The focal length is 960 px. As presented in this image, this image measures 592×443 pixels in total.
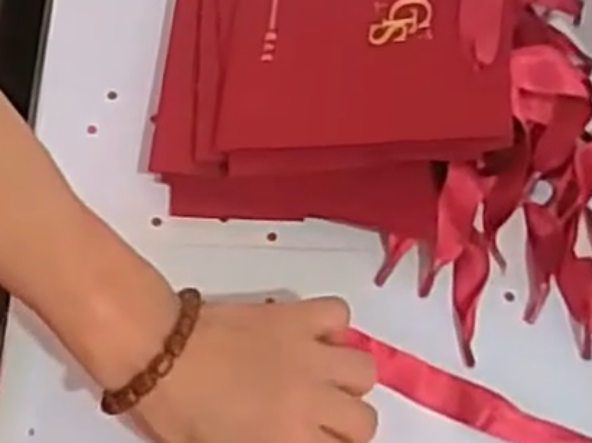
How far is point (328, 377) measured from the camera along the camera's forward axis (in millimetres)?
412

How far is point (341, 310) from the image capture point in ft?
1.42

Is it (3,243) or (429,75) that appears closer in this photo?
(3,243)

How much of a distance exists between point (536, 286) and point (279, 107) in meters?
0.16

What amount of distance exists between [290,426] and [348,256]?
130 mm

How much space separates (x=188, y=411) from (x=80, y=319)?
0.184ft

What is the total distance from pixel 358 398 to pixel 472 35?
178 millimetres

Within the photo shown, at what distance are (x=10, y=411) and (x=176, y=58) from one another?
20.4cm

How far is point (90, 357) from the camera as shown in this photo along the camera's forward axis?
0.38m

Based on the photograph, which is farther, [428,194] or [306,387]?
[428,194]

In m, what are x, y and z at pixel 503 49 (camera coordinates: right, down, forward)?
(0.096, -0.080, 0.451)

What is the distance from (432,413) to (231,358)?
0.404 ft

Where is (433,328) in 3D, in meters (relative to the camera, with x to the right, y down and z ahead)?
(0.069, 0.053, 0.492)

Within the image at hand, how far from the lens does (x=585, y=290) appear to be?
0.50m

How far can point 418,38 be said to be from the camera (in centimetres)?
46.8

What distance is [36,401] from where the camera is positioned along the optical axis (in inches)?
17.51

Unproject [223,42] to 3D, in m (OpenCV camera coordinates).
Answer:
(-0.039, -0.095, 0.503)

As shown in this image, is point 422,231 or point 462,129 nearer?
point 462,129

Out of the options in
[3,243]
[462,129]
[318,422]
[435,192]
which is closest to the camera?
[3,243]

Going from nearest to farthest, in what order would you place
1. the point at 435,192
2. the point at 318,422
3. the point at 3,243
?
the point at 3,243 < the point at 318,422 < the point at 435,192

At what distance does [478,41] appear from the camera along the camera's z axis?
0.45 metres

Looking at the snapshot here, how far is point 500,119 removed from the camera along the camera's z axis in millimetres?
434

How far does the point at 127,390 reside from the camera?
0.38 metres
